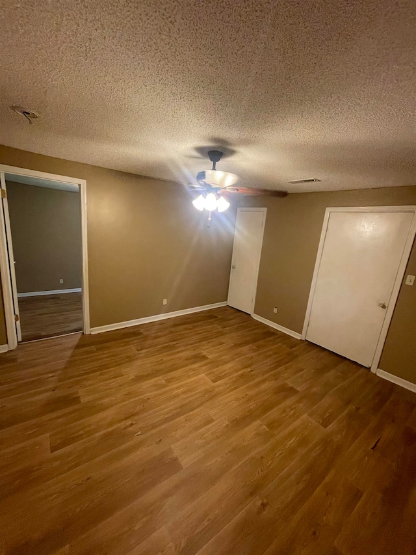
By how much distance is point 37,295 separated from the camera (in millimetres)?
4820

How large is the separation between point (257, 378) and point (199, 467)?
1226 millimetres

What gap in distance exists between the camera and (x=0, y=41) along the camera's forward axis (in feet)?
2.92

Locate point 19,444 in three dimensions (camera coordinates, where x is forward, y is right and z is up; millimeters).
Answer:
(1648, -1419, -1260)

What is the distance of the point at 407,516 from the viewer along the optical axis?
1427 millimetres

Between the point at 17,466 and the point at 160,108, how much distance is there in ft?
8.37

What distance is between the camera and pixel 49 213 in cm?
470

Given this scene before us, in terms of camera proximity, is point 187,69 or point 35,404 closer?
point 187,69

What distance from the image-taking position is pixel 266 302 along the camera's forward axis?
4.20m

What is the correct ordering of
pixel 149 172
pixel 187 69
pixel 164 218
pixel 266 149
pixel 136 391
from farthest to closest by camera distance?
pixel 164 218 → pixel 149 172 → pixel 136 391 → pixel 266 149 → pixel 187 69

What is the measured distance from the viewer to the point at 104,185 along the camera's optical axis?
3027mm

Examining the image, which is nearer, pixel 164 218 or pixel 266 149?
pixel 266 149

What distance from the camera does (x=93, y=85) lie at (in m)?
1.15

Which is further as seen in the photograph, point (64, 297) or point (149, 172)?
point (64, 297)

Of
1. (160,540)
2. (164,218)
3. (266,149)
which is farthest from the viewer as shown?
(164,218)

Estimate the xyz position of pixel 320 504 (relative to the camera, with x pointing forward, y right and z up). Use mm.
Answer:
(1446, 746, -1501)

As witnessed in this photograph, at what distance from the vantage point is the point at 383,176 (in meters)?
2.29

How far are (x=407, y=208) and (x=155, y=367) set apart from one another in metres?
3.55

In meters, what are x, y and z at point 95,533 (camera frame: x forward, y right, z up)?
(1.22, -0.62, -1.42)

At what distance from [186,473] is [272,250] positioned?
3406mm

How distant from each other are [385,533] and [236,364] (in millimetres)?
1745

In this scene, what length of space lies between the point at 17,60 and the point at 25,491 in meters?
2.38

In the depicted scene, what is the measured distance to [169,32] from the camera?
797mm
